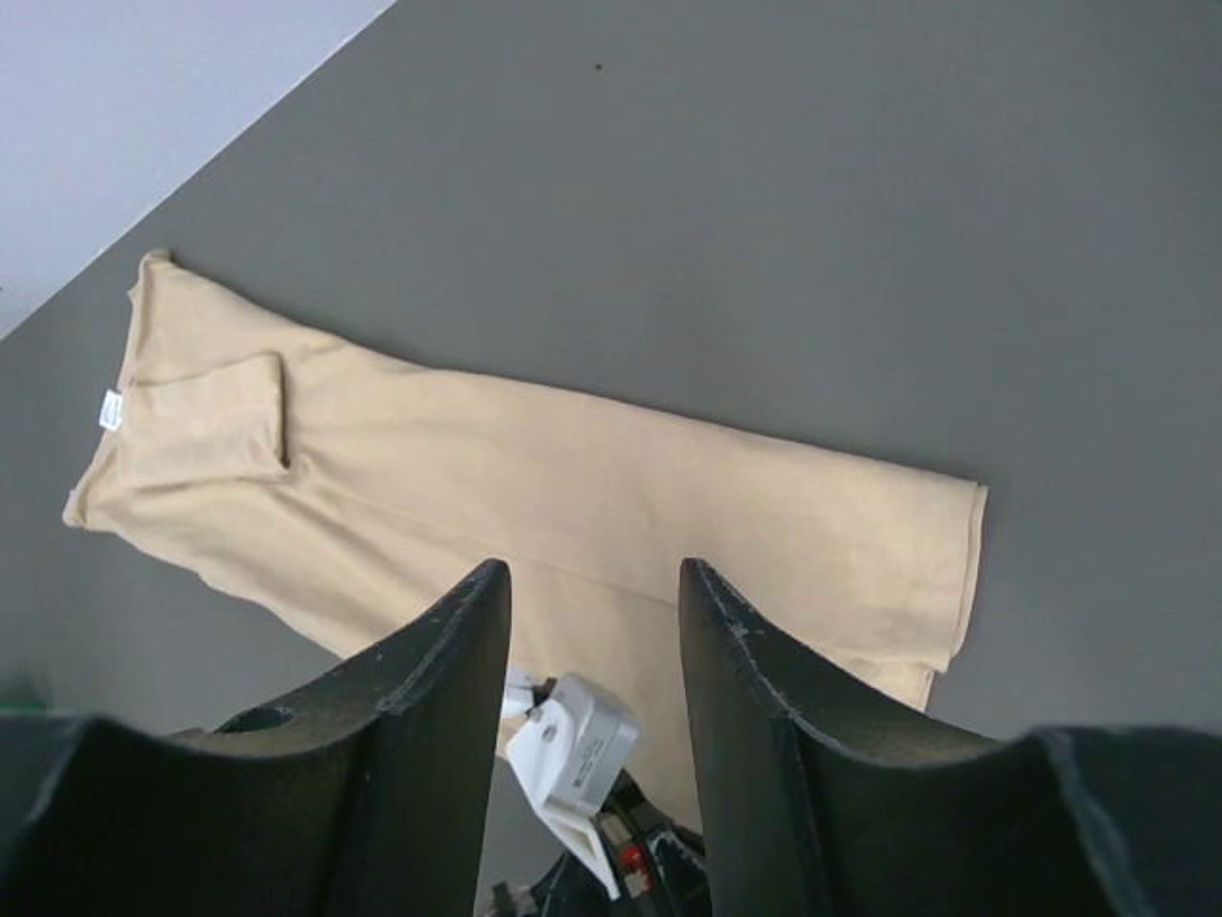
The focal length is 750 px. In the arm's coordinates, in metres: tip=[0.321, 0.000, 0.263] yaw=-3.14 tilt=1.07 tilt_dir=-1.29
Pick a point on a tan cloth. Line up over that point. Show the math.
Tan cloth: at (329, 478)
Where the gripper would land: (816, 566)
Offset right in the picture ≈ -0.315 m
Offset up in the picture ≈ 0.056 m
Picture right, in the arm's axes = (cos(yaw), sin(yaw)) = (cos(-3.14), sin(-3.14)) = (-1.000, -0.002)
Picture up, in the arm's axes = (-sin(yaw), cos(yaw)) = (0.002, -1.000)
Move = offset right × picture right + offset up × picture up = -0.315 × (-1.000, -0.002) + 0.056 × (0.002, -1.000) = (0.315, -0.055) m
New position = tip + move = (0.321, 0.000) + (0.315, -0.055) = (0.636, -0.055) m
Distance to move = √(0.315² + (-0.055)²) = 0.320 m
Lined up to begin with (within 0.02 m)? 0.320 ≥ 0.02, so no
